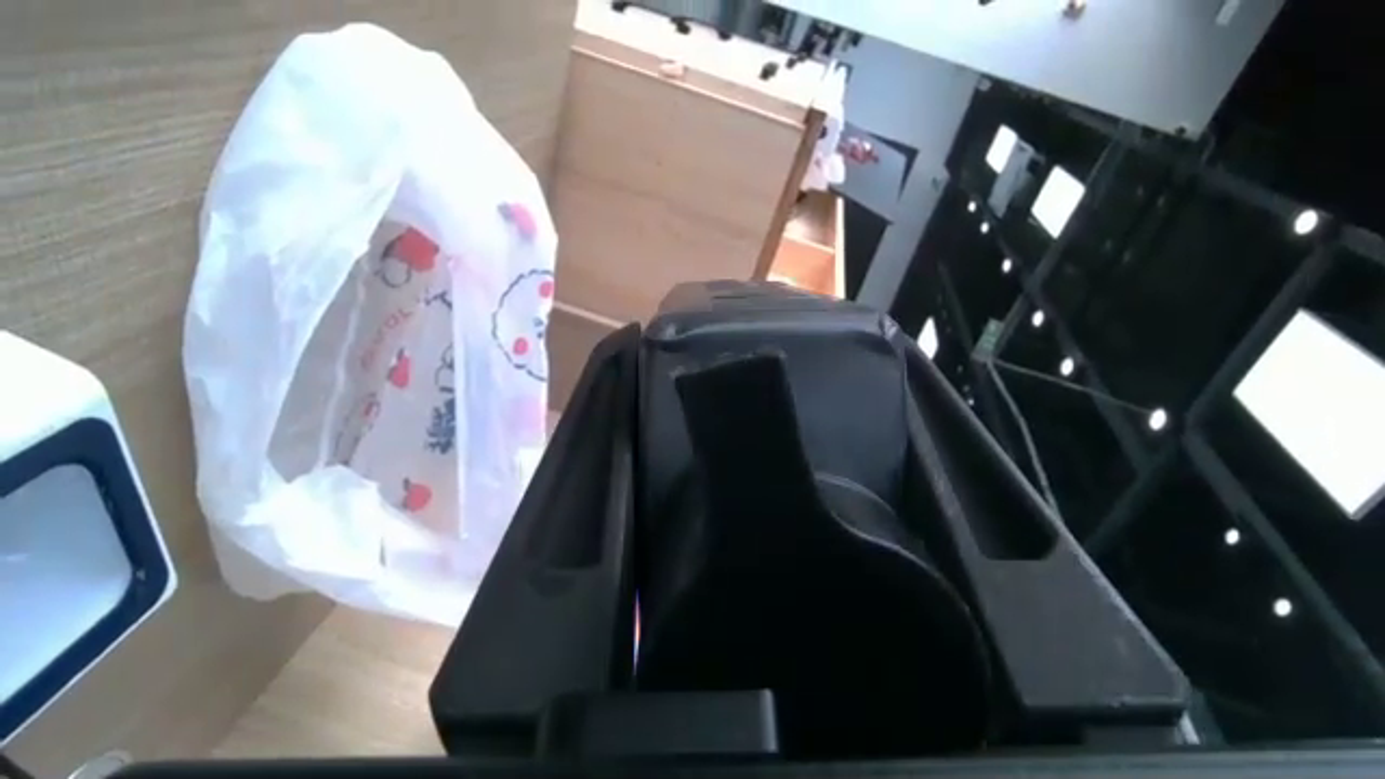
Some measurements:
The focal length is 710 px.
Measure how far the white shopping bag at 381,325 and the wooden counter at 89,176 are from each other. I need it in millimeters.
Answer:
246 mm.
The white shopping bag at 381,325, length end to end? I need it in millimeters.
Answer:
310 mm.
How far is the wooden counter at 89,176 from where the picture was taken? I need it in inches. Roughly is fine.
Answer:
10 in.
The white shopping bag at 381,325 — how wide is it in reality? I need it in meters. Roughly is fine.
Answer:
0.20 m.
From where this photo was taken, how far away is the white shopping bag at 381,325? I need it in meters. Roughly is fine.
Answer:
0.50 m.
